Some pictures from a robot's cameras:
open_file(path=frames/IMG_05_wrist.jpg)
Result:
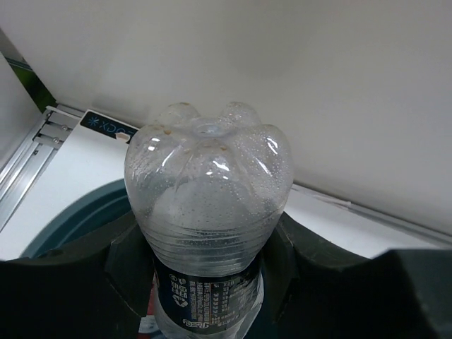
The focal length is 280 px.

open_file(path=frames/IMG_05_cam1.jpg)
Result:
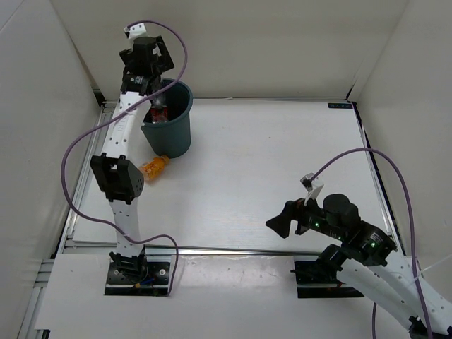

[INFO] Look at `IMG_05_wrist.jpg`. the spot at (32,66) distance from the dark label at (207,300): 51.5 cm
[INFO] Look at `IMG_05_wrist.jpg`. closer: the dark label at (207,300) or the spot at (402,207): the dark label at (207,300)
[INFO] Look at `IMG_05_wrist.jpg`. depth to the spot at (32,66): 45.4 cm
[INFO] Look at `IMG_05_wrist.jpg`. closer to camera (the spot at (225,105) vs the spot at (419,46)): the spot at (419,46)
